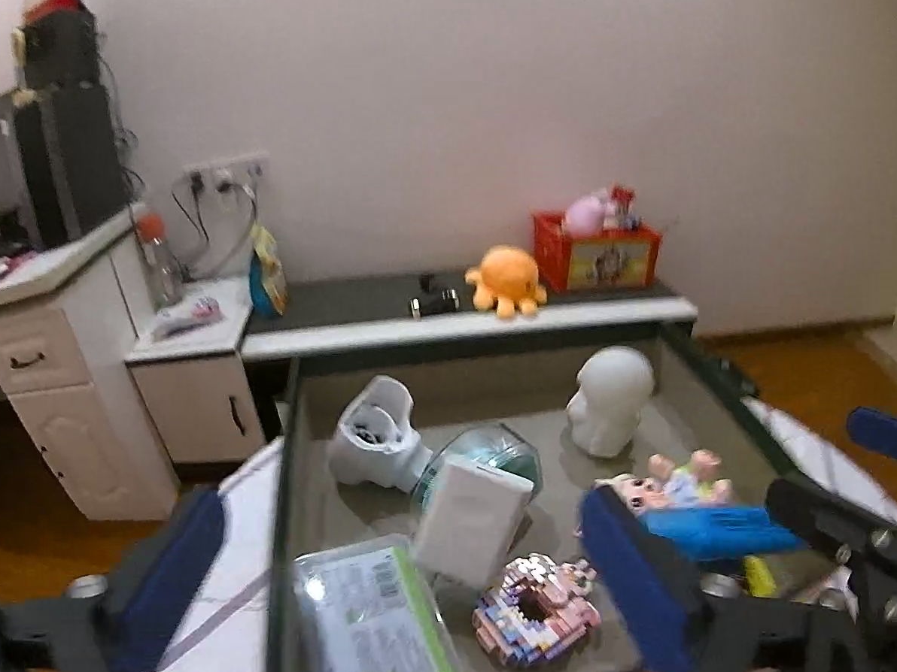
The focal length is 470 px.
Would the pink brick model need a longer hook than the orange octopus to pull it in to the camera?
no

Which is safer from a crop that removes the top part of the photo, the orange octopus or the white USB charger?
the white USB charger

Would `dist(the orange octopus) > dist(the pink brick model)` evaluate to true, with dist measured from the camera?
yes

Between the dark storage box at <279, 542> and the image centre, which has the smaller pixel x-coordinate, the object or the centre?
the object

If the camera pans left, does the dark storage box at <279, 542> leave the frame later or earlier than whatever is at the centre right now?
later

If someone viewed this photo upside down, would the pink brick model look higher than the orange octopus to them?
yes

